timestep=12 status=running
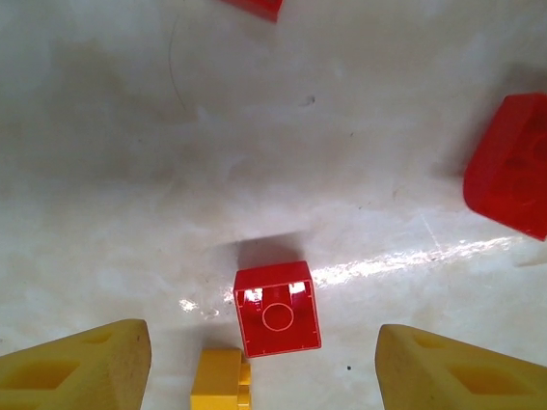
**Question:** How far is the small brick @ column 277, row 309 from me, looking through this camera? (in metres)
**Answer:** 0.155

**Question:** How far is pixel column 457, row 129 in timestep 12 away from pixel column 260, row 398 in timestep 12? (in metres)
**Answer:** 0.156

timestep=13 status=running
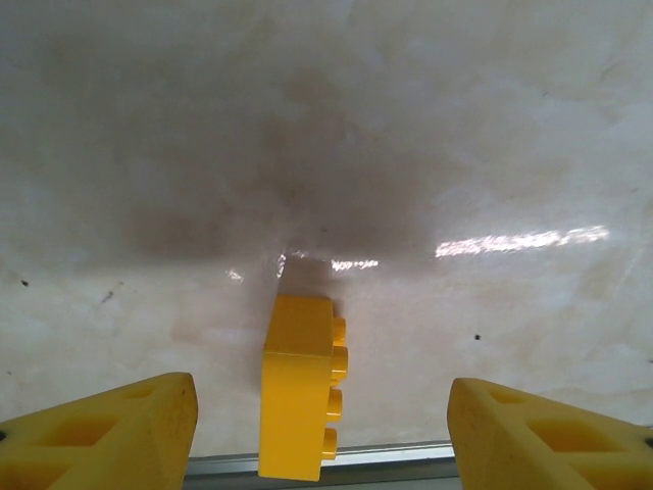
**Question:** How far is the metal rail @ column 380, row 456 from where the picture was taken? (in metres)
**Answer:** 0.161

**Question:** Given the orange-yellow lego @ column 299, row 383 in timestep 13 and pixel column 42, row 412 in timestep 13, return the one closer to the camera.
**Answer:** pixel column 42, row 412 in timestep 13

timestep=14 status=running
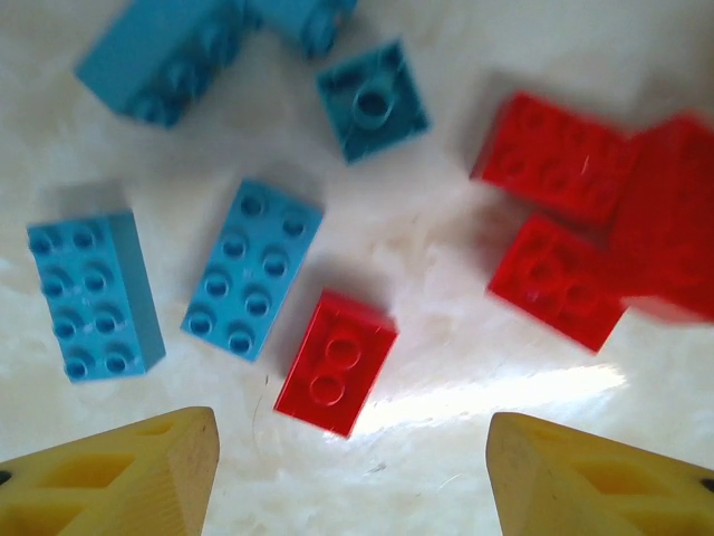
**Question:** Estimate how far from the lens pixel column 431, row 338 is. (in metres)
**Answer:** 0.185

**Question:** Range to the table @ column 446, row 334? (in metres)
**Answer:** 0.185

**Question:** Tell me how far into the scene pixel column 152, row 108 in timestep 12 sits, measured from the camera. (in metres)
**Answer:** 0.156

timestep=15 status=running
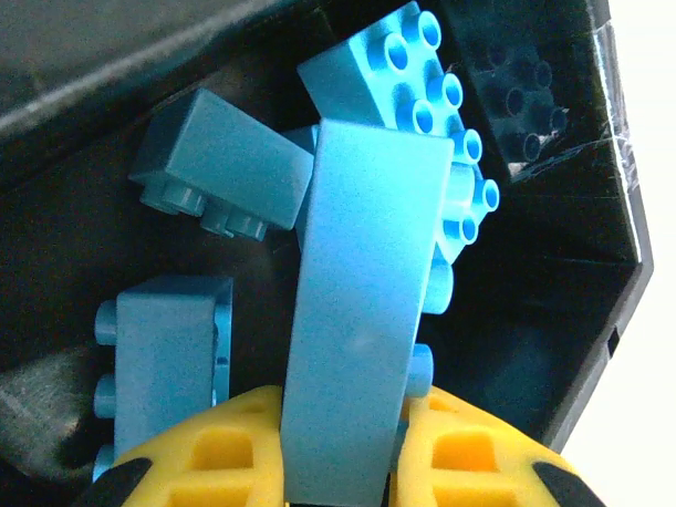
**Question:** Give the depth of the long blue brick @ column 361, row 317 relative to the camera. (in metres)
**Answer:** 0.066

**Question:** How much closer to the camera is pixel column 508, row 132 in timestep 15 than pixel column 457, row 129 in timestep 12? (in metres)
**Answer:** 0.038

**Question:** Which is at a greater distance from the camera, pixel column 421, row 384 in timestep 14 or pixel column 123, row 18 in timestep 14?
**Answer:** pixel column 421, row 384 in timestep 14

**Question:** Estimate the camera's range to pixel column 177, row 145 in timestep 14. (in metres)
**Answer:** 0.171

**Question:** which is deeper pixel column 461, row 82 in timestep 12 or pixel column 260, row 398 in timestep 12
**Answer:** pixel column 260, row 398 in timestep 12

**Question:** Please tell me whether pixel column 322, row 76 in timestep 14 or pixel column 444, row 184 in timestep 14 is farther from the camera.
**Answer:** pixel column 444, row 184 in timestep 14

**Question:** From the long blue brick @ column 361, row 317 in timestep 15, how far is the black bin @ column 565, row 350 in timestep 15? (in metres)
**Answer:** 0.076

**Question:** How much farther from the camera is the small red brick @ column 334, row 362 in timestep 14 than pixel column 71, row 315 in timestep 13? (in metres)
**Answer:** 0.025

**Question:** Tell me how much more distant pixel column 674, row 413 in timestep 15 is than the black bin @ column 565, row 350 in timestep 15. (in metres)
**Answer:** 0.332

